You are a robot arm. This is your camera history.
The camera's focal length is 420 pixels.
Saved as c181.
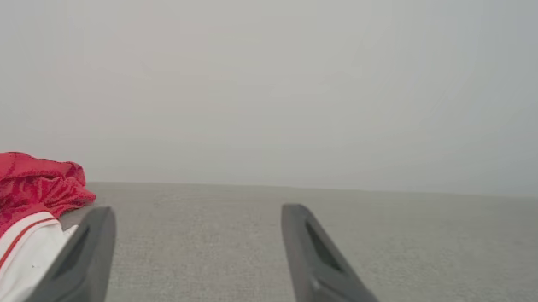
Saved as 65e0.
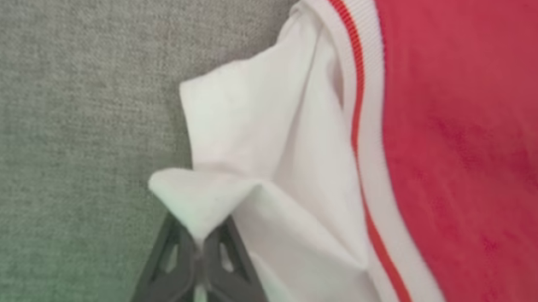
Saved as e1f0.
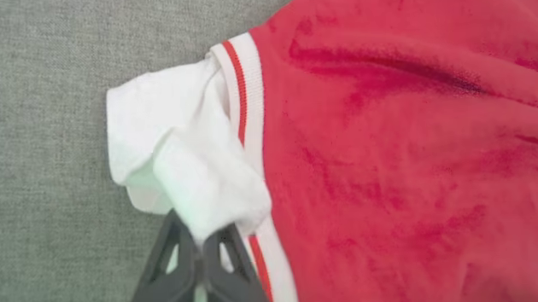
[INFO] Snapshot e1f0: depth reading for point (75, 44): 154 mm
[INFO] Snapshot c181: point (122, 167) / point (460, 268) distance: 469 mm
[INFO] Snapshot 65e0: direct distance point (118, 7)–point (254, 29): 39 mm
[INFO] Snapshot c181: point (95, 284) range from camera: 80 mm
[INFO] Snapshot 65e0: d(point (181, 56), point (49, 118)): 39 mm
